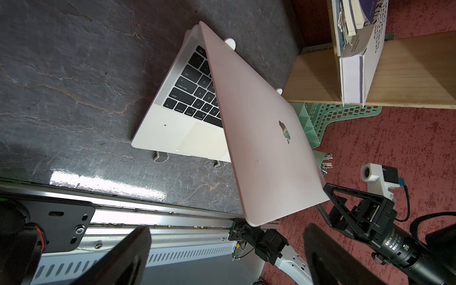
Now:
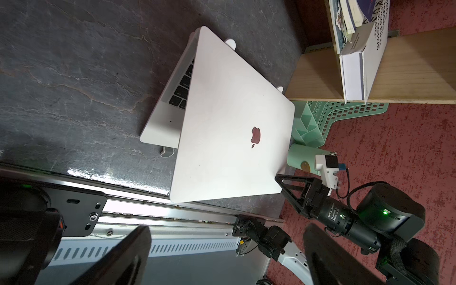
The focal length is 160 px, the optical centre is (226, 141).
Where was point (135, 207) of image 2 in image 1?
[126, 216]
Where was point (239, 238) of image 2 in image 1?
[235, 242]
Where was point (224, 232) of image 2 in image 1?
[220, 237]
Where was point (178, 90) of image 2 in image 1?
[173, 92]
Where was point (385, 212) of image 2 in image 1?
moved
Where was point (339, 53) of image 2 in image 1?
[339, 56]
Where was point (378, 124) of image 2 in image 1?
[372, 126]
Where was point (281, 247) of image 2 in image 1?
[278, 250]
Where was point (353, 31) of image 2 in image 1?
[353, 33]
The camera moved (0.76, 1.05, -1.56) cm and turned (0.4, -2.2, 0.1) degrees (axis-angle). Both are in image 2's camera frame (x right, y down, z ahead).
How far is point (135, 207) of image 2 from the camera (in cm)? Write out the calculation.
Same point in image 1: (126, 216)
Lens distortion: small
Without the rotation = (126, 216) rotated by (-0.4, 2.2, -0.1) degrees = (134, 216)
Parallax in y = 216 - 207 = 9 px, too small to triangulate
Depth by eye ≈ 32.5 cm
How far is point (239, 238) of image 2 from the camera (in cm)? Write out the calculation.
Same point in image 1: (235, 242)
Lens distortion: small, but non-square pixels can throw off triangulation
Depth by eye ≈ 60.0 cm
